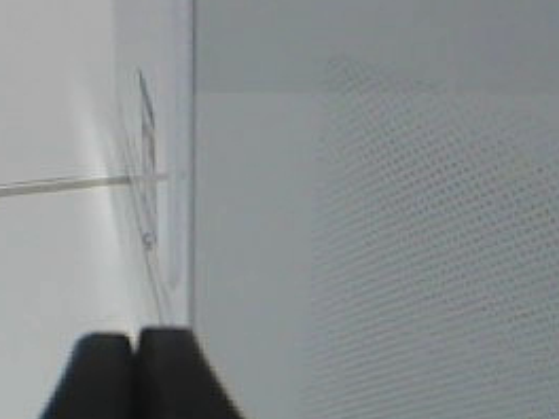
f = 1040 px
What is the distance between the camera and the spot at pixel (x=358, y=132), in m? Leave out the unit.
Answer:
0.261
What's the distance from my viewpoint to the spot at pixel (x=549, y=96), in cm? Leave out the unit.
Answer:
22.6
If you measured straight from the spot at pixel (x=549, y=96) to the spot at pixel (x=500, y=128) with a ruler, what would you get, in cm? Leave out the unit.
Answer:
1.4
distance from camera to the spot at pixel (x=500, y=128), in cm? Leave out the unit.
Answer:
23.7
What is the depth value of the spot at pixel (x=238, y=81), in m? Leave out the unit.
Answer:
0.275
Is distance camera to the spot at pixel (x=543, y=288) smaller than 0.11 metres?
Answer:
No.
